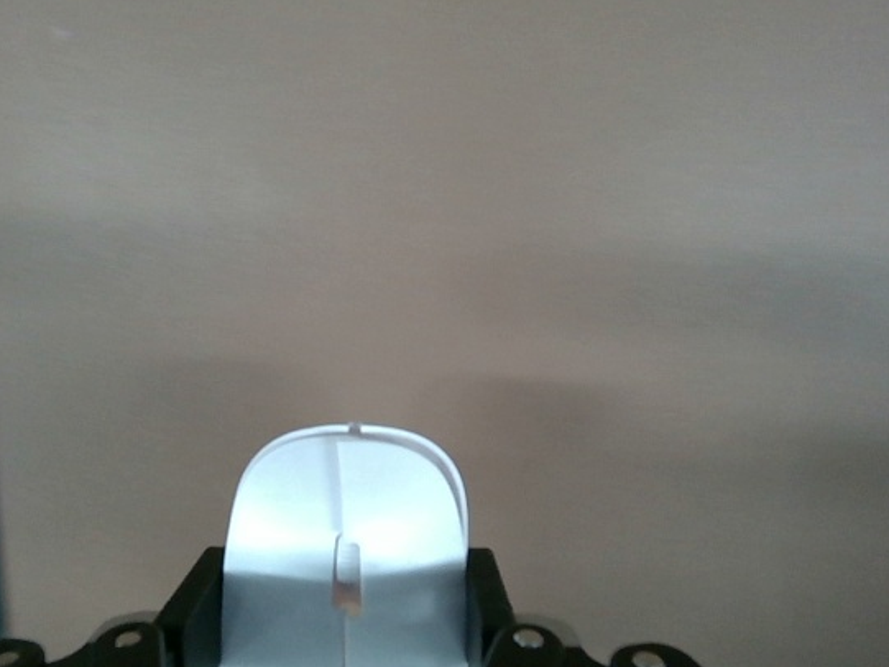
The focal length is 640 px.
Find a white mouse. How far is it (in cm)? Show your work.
Location: (342, 628)
Edge pixels: (224, 585), (464, 585)
Size in the image = 464 - 224 = 240 px
Actual size ≈ 5.3 cm
Distance from the camera = focal length * actual size / size in the image = 640 * 5.3 / 240 = 14.1 cm
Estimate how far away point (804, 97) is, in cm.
22.0
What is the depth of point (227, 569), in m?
0.140
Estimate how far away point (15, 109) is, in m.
0.245
